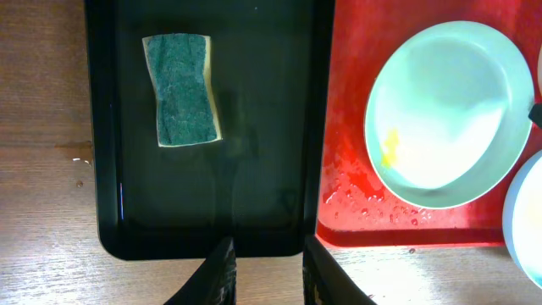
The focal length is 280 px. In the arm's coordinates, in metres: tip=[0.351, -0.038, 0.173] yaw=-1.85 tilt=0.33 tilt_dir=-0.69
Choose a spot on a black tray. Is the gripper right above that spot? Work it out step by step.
Black tray: at (183, 196)
Spot straight below the gripper: (246, 159)
Gap right in the picture ≈ -0.063 m
Gap up in the picture ≈ -0.036 m
Picture right, in the arm's axes = (cos(yaw), sin(yaw)) = (cos(-1.85), sin(-1.85)) = (-0.276, -0.961)
Picture up, in the arm's axes = (-sin(yaw), cos(yaw)) = (0.961, -0.276)
Move = gap right × picture right + gap up × picture up = -0.063 × (-0.276, -0.961) + (-0.036) × (0.961, -0.276) = (-0.017, 0.070) m
Goal = tip + move = (0.351, -0.038) + (-0.017, 0.070) = (0.334, 0.032) m
Distance to move = √((-0.017)² + 0.070²) = 0.072 m
Lined up (within 0.02 m)? 0.072 ≥ 0.02, so no
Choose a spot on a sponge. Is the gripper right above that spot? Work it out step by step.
Sponge: at (178, 52)
Spot straight below the gripper: (246, 159)
Gap right in the picture ≈ -0.056 m
Gap up in the picture ≈ 0.093 m
Picture right, in the arm's axes = (cos(yaw), sin(yaw)) = (cos(-1.85), sin(-1.85)) = (-0.276, -0.961)
Picture up, in the arm's axes = (-sin(yaw), cos(yaw)) = (0.961, -0.276)
Move = gap right × picture right + gap up × picture up = -0.056 × (-0.276, -0.961) + 0.093 × (0.961, -0.276) = (0.105, 0.028) m
Goal = tip + move = (0.351, -0.038) + (0.105, 0.028) = (0.456, -0.010) m
Distance to move = √(0.105² + 0.028²) = 0.109 m
Lined up (within 0.02 m)? 0.109 ≥ 0.02, so no
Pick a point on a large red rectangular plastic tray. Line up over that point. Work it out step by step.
Large red rectangular plastic tray: at (366, 219)
Spot straight below the gripper: (246, 159)
Gap right in the picture ≈ 0.131 m
Gap up in the picture ≈ -0.071 m
Picture right, in the arm's axes = (cos(yaw), sin(yaw)) = (cos(-1.85), sin(-1.85)) = (-0.276, -0.961)
Picture up, in the arm's axes = (-sin(yaw), cos(yaw)) = (0.961, -0.276)
Move = gap right × picture right + gap up × picture up = 0.131 × (-0.276, -0.961) + (-0.071) × (0.961, -0.276) = (-0.104, -0.106) m
Goal = tip + move = (0.351, -0.038) + (-0.104, -0.106) = (0.247, -0.144) m
Distance to move = √((-0.104)² + (-0.106)²) = 0.148 m
Lined up to begin with (within 0.02 m)? 0.148 ≥ 0.02, so no
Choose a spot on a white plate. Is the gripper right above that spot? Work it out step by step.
White plate: at (452, 97)
Spot straight below the gripper: (246, 159)
Gap right in the picture ≈ 0.219 m
Gap up in the picture ≈ 0.064 m
Picture right, in the arm's axes = (cos(yaw), sin(yaw)) = (cos(-1.85), sin(-1.85)) = (-0.276, -0.961)
Picture up, in the arm's axes = (-sin(yaw), cos(yaw)) = (0.961, -0.276)
Move = gap right × picture right + gap up × picture up = 0.219 × (-0.276, -0.961) + 0.064 × (0.961, -0.276) = (0.001, -0.228) m
Goal = tip + move = (0.351, -0.038) + (0.001, -0.228) = (0.352, -0.266) m
Distance to move = √(0.001² + (-0.228)²) = 0.228 m
Lined up (within 0.02 m)? 0.228 ≥ 0.02, so no
